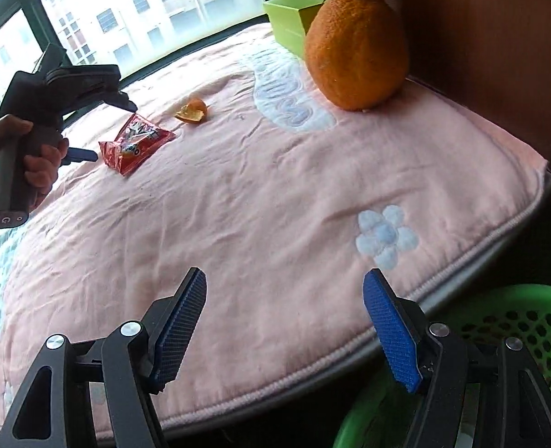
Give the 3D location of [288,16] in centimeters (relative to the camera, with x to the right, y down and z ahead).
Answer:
(1.7, -29.9, 32.7)

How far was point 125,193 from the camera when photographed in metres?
0.290

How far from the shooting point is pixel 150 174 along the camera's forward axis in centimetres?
29.7

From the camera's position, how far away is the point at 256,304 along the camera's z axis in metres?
0.169

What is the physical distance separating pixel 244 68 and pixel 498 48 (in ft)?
1.277

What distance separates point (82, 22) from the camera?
0.451 meters

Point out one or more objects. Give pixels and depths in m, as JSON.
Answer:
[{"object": "lime-green tissue box", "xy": [287, 20], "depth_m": 0.342}, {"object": "wrapper", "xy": [137, 143], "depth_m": 0.326}, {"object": "cushion", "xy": [260, 203], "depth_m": 0.219}]

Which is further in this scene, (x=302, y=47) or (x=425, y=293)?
(x=302, y=47)

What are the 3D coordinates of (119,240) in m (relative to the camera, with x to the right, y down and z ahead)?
(-0.152, 0.019, 0.244)

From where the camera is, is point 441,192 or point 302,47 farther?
point 302,47

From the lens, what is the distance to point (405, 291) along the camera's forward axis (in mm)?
147

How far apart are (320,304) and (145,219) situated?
183 millimetres

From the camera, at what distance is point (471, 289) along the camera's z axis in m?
0.184

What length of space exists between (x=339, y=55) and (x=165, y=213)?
21.2 centimetres

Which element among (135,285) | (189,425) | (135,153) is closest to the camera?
(189,425)

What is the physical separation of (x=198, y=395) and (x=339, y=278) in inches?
4.39

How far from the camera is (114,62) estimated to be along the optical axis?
22.66 inches

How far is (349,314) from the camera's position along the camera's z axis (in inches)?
5.83
